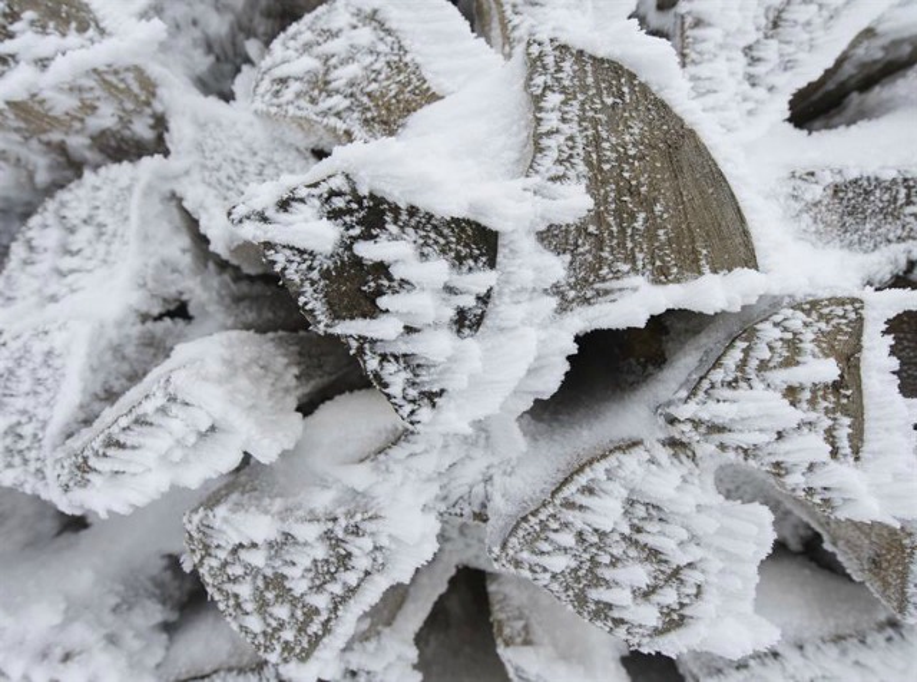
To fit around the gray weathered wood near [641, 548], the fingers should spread 0.125m.
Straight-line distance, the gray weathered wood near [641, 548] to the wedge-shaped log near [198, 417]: 0.231m.
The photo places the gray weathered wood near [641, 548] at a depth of 0.435m.
